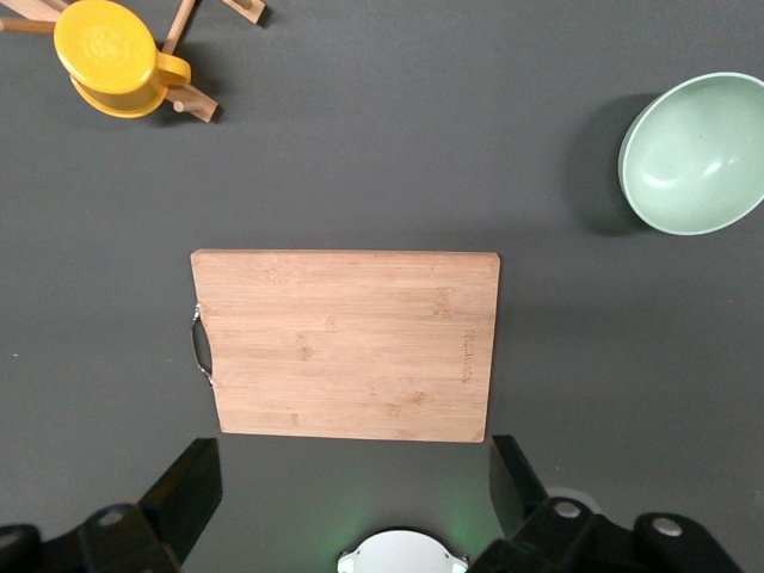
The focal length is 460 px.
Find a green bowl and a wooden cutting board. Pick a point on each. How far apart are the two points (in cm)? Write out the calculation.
Green bowl: at (690, 161), depth ≈ 43.3 cm
Wooden cutting board: at (367, 345), depth ≈ 52.3 cm
Offset in the image plane ≈ 35.9 cm
Depth offset = 52.3 − 43.3 = 9.0 cm
Distance = √(offset in the image plane² + depth offset²) = √(35.9² + 9.0²) = 37.0 cm
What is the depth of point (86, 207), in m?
0.498
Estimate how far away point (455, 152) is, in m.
0.454
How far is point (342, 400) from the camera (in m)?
0.553
